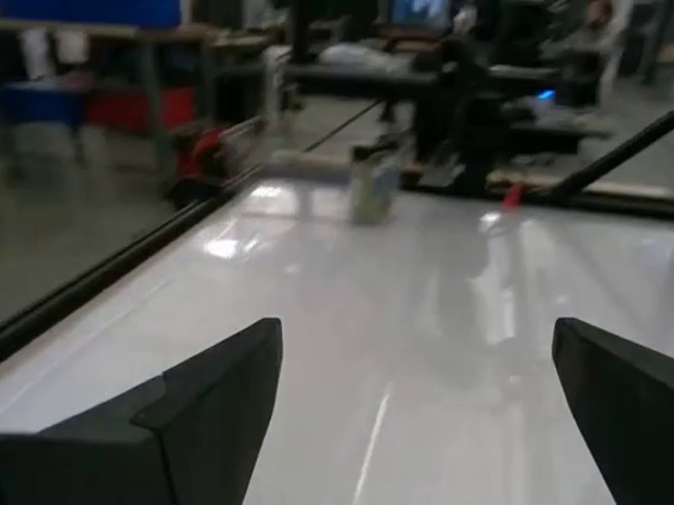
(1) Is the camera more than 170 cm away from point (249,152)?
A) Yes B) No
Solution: B) No
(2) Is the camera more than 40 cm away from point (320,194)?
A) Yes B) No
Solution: A) Yes
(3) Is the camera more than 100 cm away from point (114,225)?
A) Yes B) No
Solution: A) Yes
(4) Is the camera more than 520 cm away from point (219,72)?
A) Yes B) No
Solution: B) No
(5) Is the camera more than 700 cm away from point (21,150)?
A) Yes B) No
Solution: B) No
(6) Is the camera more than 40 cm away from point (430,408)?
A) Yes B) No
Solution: B) No
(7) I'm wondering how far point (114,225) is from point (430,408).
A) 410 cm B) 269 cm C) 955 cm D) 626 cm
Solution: B) 269 cm
